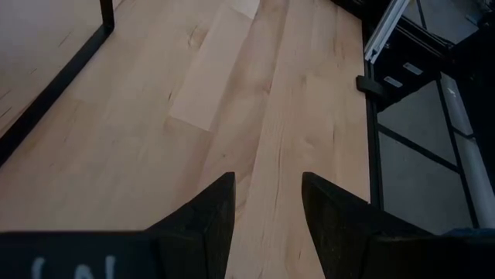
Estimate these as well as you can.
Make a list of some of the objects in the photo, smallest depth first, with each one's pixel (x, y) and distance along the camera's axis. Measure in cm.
black metal frame: [13, 137]; 17.6 cm
black plastic bracket: [372, 89]; 37.2 cm
black metal frame: [418, 56]; 50.4 cm
black metal frame: [413, 57]; 50.8 cm

